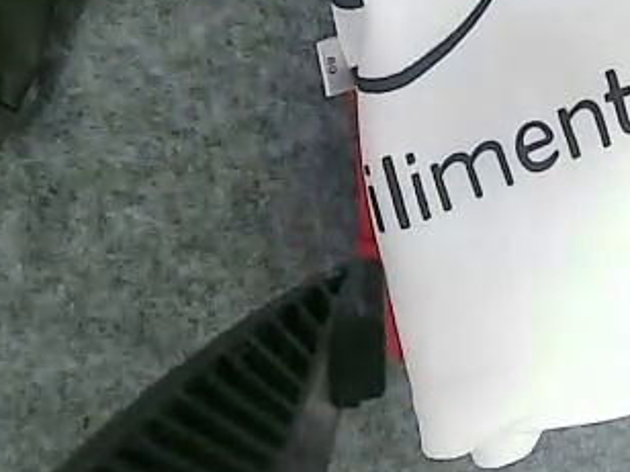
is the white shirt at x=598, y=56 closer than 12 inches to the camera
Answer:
yep
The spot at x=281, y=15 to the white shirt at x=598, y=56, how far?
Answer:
4 inches
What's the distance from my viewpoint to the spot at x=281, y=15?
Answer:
10 inches
